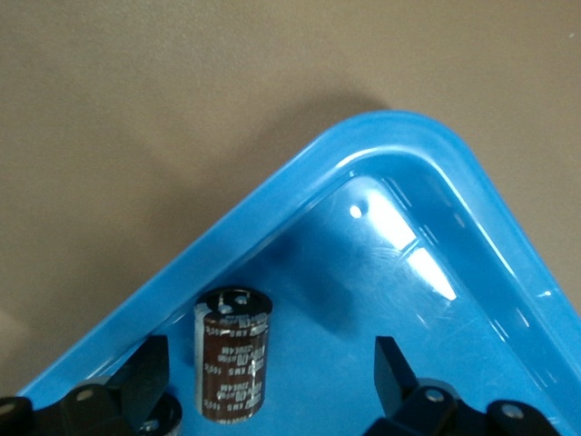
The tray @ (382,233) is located 7.6 centimetres from the end effector's fingertips.
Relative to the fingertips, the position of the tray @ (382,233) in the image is higher.
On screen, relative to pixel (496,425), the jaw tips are higher.
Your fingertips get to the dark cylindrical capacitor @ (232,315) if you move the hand 1.2 centimetres to the left, 3.1 centimetres up and 3.3 centimetres back.
